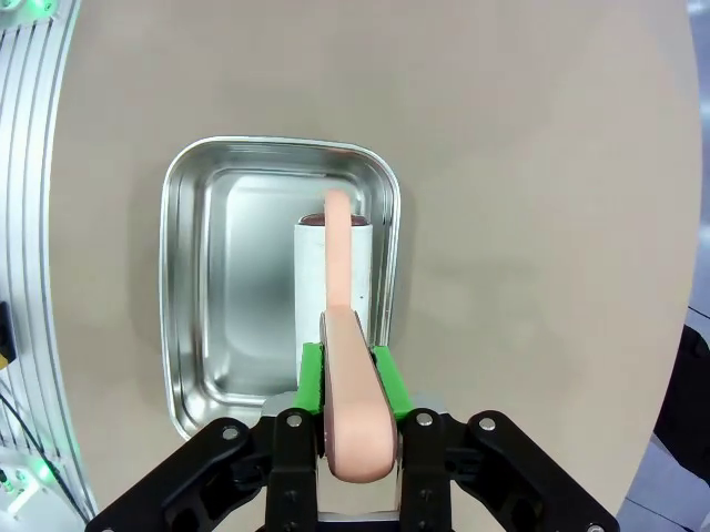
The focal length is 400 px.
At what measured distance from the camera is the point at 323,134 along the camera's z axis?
0.255m

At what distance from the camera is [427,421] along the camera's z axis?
103 mm

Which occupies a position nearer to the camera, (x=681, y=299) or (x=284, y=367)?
(x=284, y=367)

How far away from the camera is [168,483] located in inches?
2.98

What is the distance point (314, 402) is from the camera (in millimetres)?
114

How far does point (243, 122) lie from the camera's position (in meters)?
0.246

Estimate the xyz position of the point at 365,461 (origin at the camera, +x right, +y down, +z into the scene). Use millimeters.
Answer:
(2, 49, 97)

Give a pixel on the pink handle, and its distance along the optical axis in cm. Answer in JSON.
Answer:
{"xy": [353, 388], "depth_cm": 11.5}

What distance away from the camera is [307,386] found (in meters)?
0.122

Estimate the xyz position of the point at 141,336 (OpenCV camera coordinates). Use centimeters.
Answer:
(-15.5, 4.6, 26.0)

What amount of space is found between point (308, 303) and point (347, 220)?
5.6 centimetres

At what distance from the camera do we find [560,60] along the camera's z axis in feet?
0.874

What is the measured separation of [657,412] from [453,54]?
0.427m

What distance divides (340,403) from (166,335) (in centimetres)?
14.3

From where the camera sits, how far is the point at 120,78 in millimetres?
227

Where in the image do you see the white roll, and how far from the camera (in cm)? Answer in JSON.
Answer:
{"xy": [313, 283], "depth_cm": 21.8}

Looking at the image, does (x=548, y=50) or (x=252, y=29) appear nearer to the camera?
(x=252, y=29)

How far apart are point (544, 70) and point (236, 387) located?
33.8cm
